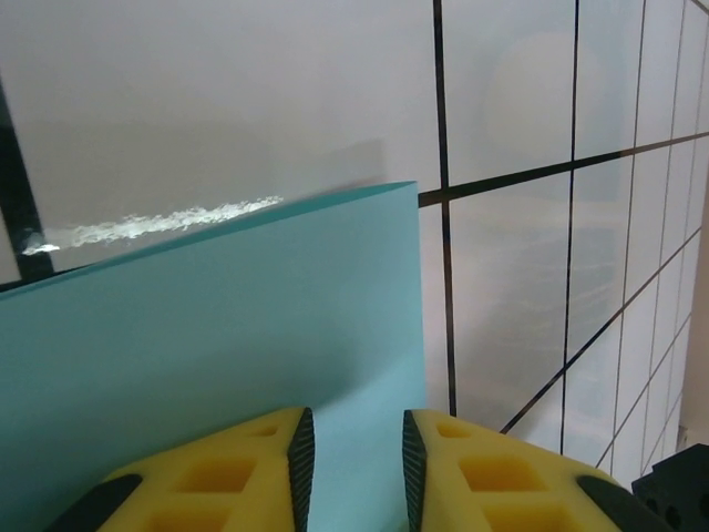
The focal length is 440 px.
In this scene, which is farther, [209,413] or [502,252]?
[502,252]

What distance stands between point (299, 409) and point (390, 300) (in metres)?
0.033

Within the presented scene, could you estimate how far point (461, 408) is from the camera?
0.493 ft

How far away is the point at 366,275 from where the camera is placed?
9.8cm

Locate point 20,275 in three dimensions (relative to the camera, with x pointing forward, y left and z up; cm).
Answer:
(5.9, 4.5, -0.1)

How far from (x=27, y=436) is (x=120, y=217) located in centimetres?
3.3

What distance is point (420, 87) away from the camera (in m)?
0.114

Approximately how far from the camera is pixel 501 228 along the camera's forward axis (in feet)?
0.507

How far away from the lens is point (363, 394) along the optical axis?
0.344 feet

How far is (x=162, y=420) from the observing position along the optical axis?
0.235ft

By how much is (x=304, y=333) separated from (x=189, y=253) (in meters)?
0.029

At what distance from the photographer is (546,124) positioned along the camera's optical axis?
6.71 inches

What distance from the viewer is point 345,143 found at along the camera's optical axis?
0.321 ft

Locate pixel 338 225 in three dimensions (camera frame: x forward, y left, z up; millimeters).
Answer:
(91, 3, 9)

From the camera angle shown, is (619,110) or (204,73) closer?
(204,73)

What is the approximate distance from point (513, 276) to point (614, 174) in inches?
4.84

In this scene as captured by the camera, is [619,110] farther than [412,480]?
Yes

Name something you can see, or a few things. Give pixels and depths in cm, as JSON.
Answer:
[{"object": "sheet", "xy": [222, 333], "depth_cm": 7.6}]
